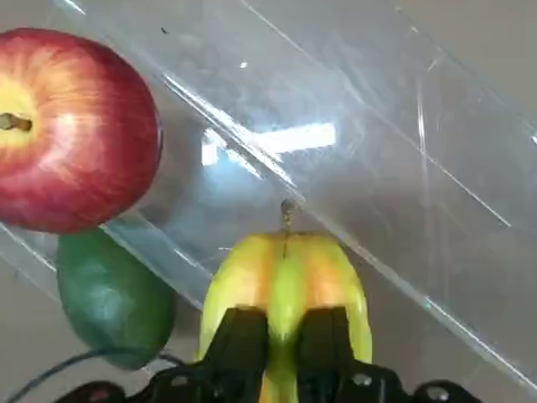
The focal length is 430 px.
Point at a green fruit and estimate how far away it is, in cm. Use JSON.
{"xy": [116, 300], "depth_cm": 22.6}
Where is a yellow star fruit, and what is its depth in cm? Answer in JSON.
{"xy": [286, 268], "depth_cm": 14.8}
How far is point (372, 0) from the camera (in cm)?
30.0
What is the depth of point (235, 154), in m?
0.30
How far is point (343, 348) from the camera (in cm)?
11.8
